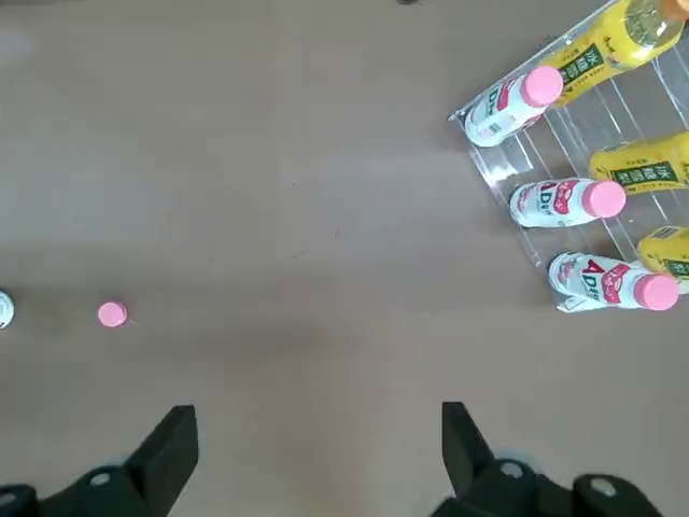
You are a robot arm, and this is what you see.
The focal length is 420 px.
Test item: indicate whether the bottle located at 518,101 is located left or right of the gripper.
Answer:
Easy: right.
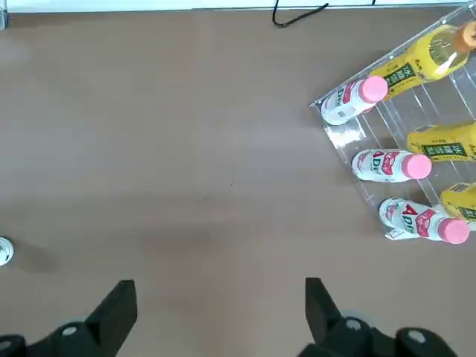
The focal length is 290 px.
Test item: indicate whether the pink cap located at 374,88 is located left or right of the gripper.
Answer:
Easy: right.
